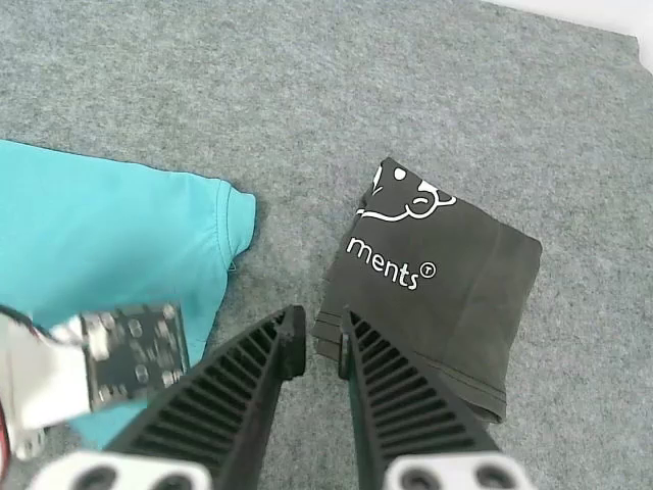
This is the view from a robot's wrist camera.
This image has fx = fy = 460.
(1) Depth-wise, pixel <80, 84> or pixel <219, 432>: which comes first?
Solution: Pixel <219, 432>
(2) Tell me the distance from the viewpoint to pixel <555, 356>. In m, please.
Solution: 0.383 metres
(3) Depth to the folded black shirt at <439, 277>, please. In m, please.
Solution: 0.360 metres
